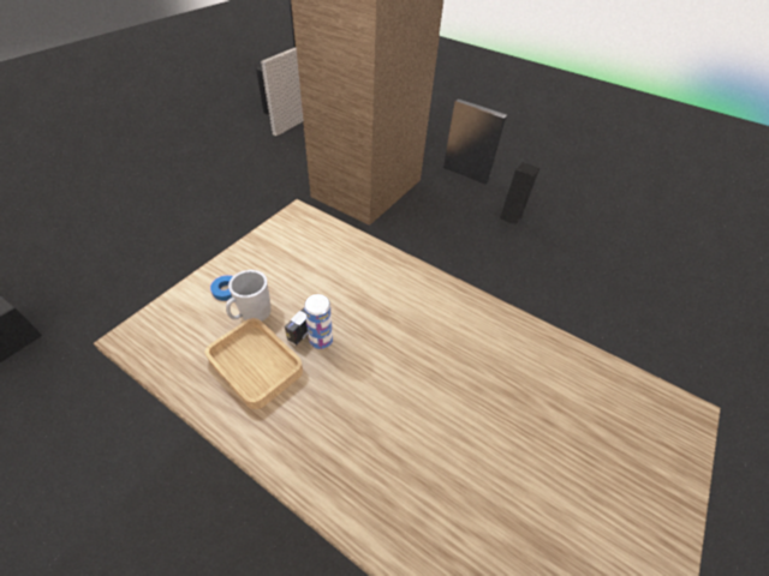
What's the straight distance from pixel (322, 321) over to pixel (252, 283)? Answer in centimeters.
About 23.1 cm.
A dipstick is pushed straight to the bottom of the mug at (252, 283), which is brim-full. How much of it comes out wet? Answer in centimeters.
About 9.2 cm.
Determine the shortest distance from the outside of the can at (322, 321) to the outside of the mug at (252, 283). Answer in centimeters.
About 11.5 cm.
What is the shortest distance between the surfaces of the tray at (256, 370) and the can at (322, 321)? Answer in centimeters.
About 4.8 cm.
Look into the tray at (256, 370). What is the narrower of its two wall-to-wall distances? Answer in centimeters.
About 12.0 cm.
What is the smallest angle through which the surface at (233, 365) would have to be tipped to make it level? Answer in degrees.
About 0°.
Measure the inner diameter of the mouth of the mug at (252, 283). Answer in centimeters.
About 7.3 cm.
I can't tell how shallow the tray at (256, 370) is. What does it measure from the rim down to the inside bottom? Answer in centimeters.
About 2.4 cm.
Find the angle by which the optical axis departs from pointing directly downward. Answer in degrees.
About 42°.
